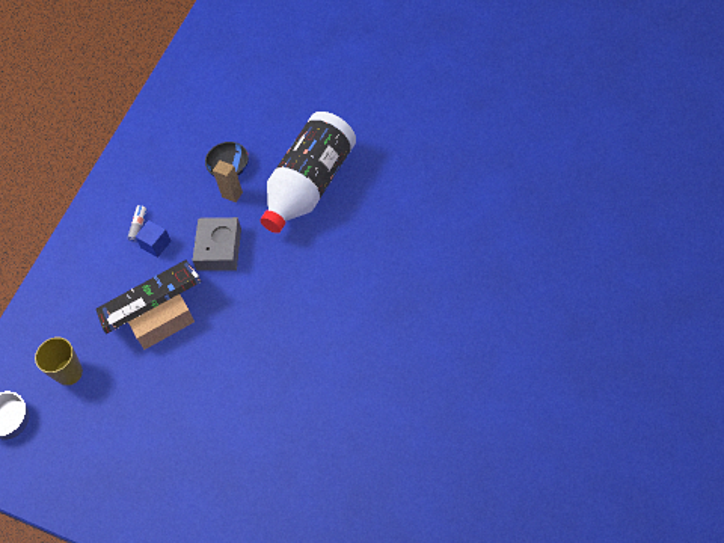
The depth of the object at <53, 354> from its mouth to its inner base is 1.9 in.
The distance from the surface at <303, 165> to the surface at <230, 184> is 4.1 in.
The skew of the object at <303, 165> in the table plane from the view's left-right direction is 62 degrees.
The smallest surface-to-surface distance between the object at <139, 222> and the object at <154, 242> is 0.3 in.
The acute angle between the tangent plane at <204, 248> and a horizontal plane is 2 degrees.
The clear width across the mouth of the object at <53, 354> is 1.7 in.
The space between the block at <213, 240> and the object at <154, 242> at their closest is 1.6 in.
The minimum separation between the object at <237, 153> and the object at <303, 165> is 2.2 in.
